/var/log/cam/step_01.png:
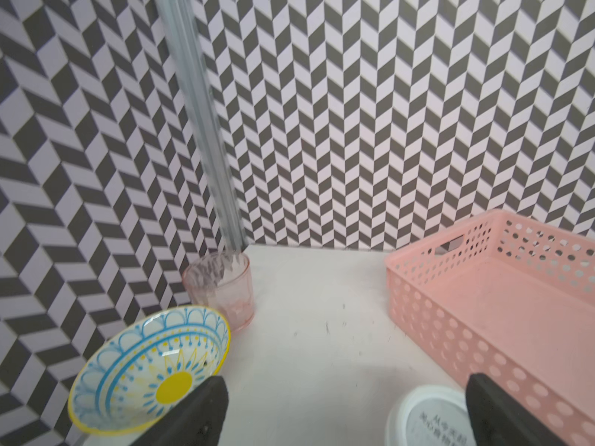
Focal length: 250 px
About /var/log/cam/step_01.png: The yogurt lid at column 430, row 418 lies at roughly 143 mm from the camera.
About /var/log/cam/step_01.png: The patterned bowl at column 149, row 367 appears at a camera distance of 265 mm.
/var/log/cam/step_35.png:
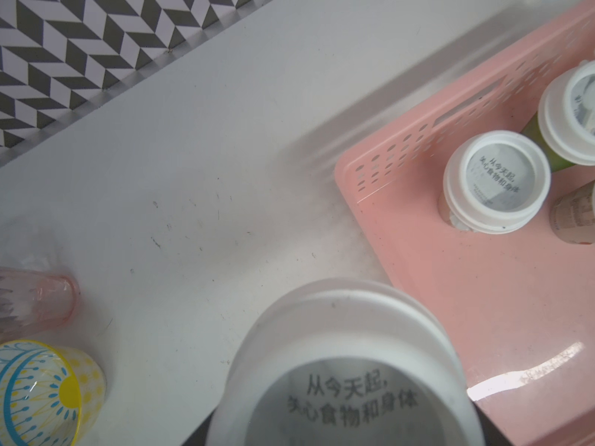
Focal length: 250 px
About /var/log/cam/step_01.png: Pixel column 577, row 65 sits 293 mm from the camera.
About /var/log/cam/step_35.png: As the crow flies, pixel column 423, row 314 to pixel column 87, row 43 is 422 mm.
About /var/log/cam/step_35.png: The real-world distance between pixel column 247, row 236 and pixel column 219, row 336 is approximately 105 mm.
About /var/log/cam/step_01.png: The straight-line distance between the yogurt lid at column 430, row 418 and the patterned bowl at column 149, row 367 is 261 mm.
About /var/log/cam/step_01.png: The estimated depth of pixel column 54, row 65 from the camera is 275 mm.
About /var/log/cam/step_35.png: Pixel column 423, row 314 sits 68 mm from the camera.
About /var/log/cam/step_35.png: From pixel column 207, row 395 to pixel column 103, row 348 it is 131 mm.
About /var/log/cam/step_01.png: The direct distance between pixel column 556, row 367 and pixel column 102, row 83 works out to 568 mm.
